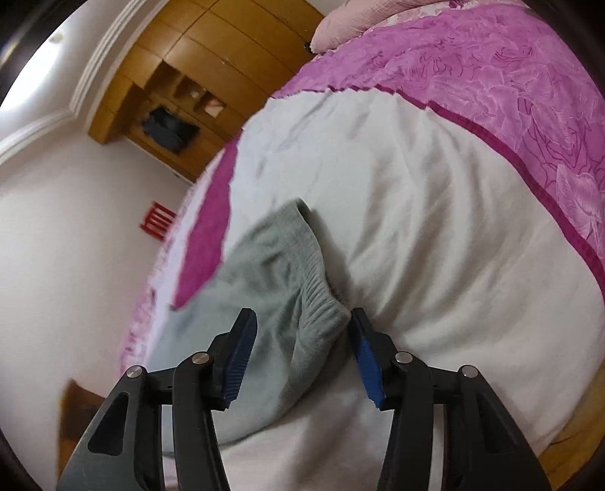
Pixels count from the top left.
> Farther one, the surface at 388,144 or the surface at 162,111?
surface at 162,111
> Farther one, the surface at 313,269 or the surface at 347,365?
surface at 313,269
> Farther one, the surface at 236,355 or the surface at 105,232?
surface at 105,232
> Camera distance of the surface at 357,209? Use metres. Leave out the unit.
0.151
